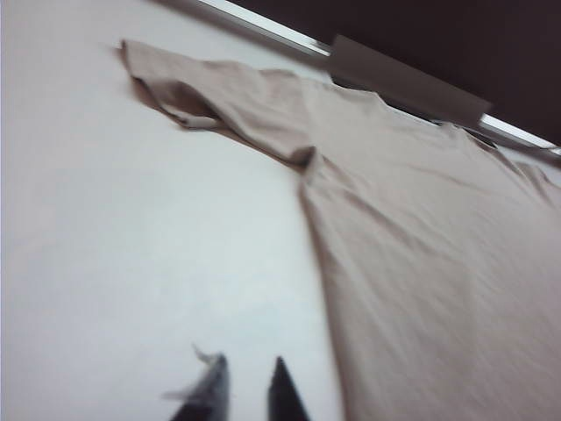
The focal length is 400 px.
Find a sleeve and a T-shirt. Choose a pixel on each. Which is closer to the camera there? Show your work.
Sleeve: pixel (259, 104), depth ≈ 48.5 cm
T-shirt: pixel (436, 231), depth ≈ 42.7 cm
Comparison: 42.7 < 48.5
Closer to the camera: T-shirt
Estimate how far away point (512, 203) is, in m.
0.579
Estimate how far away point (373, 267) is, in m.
0.339
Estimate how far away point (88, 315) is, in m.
0.211
